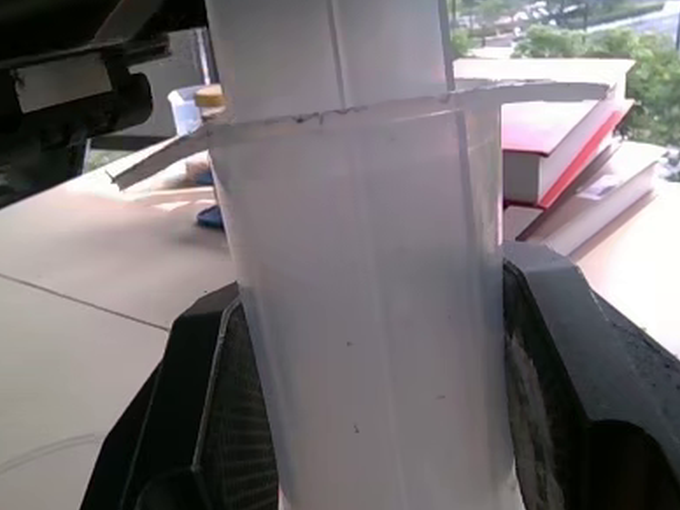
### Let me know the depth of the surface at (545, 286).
~80 mm

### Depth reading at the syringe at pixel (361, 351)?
~83 mm

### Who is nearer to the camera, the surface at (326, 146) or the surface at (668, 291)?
The surface at (326, 146)

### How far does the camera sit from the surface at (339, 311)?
~82 mm

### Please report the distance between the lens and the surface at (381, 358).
~83 mm

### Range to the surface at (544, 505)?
~74 mm

